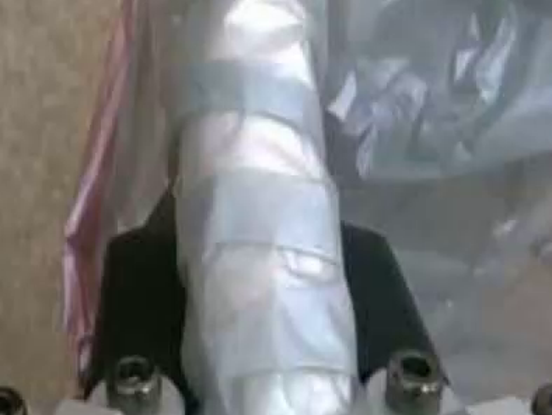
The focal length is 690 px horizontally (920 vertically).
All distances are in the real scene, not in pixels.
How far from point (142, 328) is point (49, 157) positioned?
290 millimetres

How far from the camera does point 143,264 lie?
0.407 ft

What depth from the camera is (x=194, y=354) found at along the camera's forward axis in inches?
4.05

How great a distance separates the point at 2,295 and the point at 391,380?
0.29 metres

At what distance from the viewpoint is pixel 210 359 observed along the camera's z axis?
0.10 metres

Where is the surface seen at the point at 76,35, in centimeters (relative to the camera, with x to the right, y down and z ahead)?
(-12.4, -8.0, 41.0)

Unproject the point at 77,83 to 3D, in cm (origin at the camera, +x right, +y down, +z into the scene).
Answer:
(-12.0, -5.7, 40.0)

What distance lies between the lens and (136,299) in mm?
117

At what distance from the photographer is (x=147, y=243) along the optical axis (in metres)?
0.13

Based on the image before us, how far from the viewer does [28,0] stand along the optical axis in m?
0.40

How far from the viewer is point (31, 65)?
390 millimetres

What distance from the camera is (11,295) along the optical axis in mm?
348

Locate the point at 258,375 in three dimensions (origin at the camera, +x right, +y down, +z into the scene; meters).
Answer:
(-0.003, 0.018, 0.097)

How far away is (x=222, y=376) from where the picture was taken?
0.10 metres
